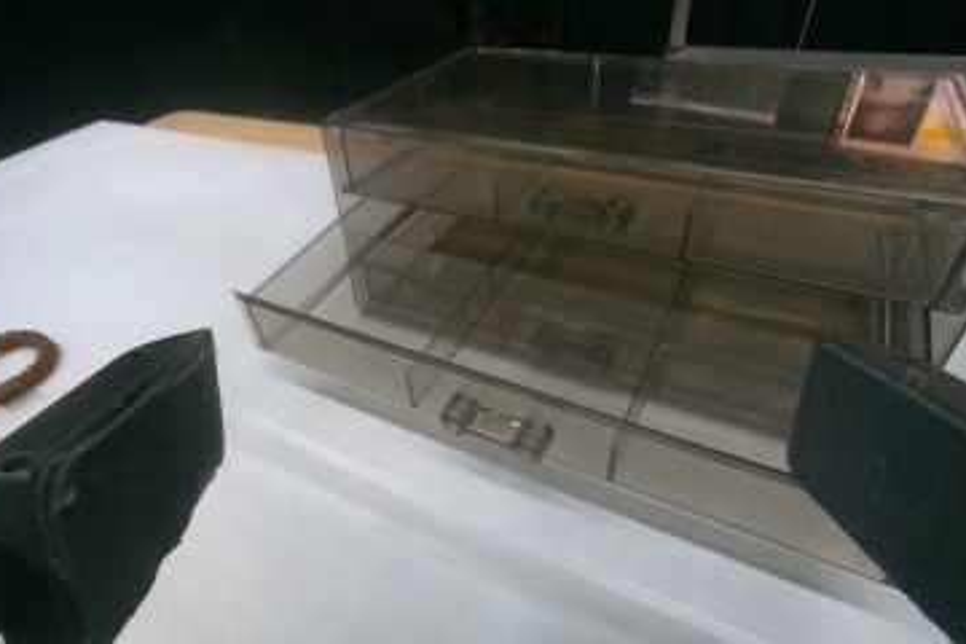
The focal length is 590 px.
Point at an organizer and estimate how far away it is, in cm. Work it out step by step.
Position in the image: (621, 221)
Edge pixels: (325, 132), (957, 339)
Size in pixels = √((957 - 325)² + (339 - 132)²) = 665 px
Actual size ≈ 23.4 cm
Depth = focal length × actual size / size in pixels = 590 × 23.4 / 665 = 20.8 cm
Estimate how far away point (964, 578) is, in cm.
6.5
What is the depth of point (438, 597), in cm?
18.8
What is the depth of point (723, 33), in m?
1.659
